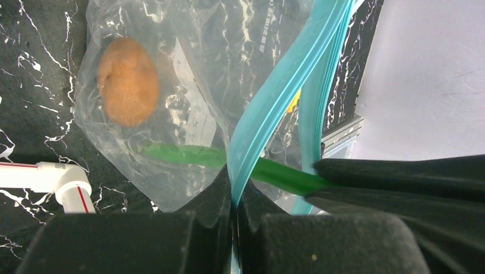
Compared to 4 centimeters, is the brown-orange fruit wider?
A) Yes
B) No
A
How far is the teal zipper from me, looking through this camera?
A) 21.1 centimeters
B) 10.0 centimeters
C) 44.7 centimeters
B
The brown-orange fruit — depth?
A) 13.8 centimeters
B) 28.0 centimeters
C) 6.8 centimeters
B
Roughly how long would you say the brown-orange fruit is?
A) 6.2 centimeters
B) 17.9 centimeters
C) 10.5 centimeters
C
